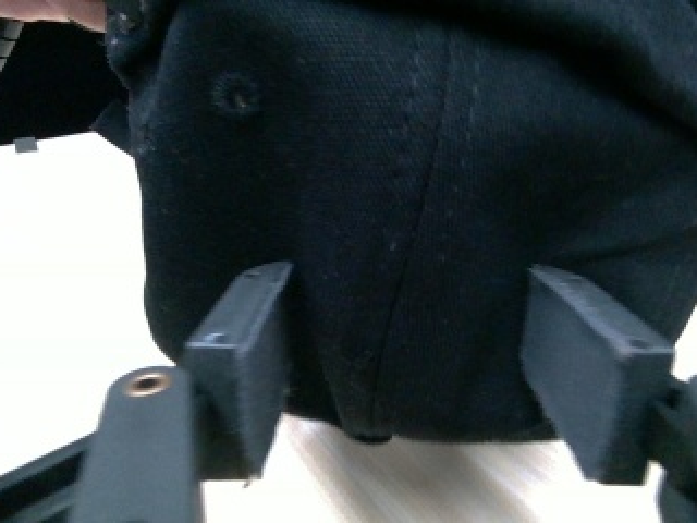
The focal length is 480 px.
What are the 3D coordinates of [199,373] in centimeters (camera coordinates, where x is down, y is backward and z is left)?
(1.6, -6.9, 2.2)

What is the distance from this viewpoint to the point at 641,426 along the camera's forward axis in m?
0.069

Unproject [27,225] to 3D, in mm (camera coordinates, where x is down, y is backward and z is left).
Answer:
(-30, -395, 265)

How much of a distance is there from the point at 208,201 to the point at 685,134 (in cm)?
9.5

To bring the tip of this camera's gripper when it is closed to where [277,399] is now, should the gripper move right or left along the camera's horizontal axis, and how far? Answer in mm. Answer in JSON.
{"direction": "left", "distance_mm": 25}

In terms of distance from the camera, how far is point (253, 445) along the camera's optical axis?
74 millimetres

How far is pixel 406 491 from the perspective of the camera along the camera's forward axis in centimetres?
20.3

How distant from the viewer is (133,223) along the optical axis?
39.8 cm

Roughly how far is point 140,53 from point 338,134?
2.01 inches

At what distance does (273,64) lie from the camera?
10.0 cm

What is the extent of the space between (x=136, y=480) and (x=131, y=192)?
446 millimetres

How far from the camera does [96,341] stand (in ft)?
0.922

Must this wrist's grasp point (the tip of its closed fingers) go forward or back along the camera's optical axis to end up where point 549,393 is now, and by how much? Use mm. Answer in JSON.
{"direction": "back", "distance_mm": 24}

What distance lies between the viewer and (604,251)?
9.4 cm

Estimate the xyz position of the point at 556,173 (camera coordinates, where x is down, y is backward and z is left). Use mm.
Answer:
(-16, -86, -38)

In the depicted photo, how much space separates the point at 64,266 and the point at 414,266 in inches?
13.21

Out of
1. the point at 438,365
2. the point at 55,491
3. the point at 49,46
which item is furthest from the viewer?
the point at 49,46

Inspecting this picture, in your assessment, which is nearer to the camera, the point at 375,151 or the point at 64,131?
the point at 375,151

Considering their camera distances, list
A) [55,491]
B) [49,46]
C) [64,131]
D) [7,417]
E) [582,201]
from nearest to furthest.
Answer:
[55,491], [582,201], [7,417], [49,46], [64,131]

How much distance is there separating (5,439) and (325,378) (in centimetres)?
20.0

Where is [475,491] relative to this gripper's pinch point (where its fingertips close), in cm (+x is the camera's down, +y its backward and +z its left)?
(9.3, -9.0, -4.3)

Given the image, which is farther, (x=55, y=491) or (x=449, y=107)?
(x=449, y=107)

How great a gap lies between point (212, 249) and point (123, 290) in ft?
0.832

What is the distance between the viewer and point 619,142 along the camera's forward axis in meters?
0.086

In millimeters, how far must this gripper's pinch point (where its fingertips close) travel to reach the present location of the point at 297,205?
31

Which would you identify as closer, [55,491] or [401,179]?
[55,491]

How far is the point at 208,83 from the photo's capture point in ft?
0.282
